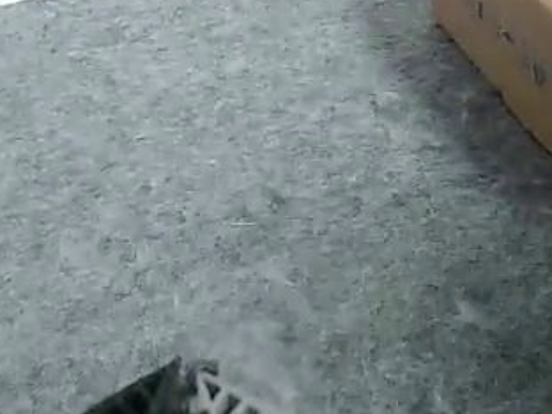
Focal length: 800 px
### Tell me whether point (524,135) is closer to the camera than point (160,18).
Yes

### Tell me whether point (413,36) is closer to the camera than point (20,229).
No

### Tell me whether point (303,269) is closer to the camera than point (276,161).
Yes

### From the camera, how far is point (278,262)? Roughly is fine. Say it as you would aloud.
Twenty-six centimetres

